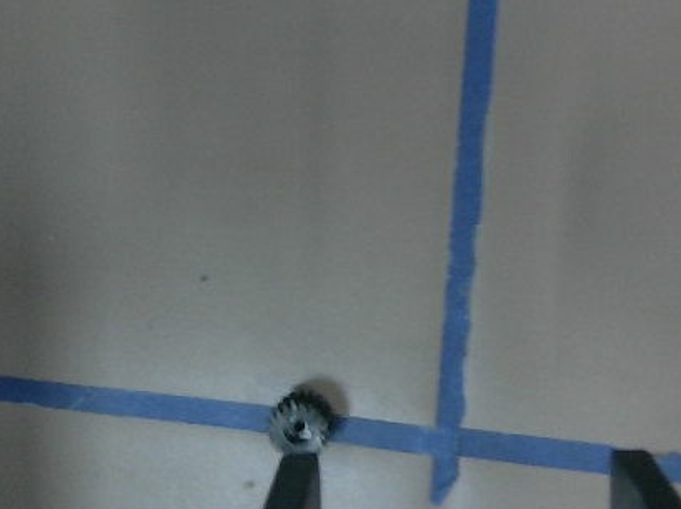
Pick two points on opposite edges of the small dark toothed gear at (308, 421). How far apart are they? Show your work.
Physical size ≈ 2.3 cm
Endpoints: (270, 421), (333, 421)
Size in pixels = 333 − 270 = 63 px
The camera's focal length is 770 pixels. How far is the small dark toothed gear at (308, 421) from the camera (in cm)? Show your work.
Distance = focal length × physical size / size in pixels = 770 × 2.3 / 63 = 28.1 cm
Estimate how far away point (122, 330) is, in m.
0.287
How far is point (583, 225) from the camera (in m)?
0.252
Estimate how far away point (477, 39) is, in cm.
25.6
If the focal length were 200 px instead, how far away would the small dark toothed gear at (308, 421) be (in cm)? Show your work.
Distance = focal length × physical size / size in pixels = 200 × 2.3 / 63 = 7.3 cm
